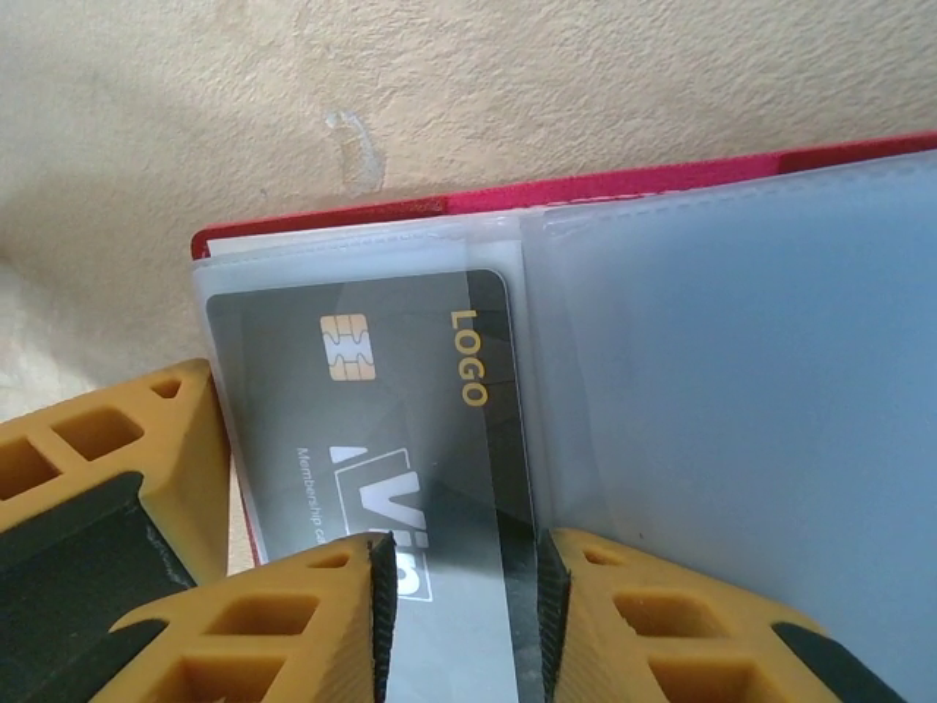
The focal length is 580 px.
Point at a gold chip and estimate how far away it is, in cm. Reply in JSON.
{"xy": [347, 349], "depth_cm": 9.1}
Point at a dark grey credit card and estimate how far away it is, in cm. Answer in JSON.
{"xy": [366, 381], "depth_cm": 9.1}
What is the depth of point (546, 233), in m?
0.075
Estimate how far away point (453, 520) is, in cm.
9.3
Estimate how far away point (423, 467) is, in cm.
9.2
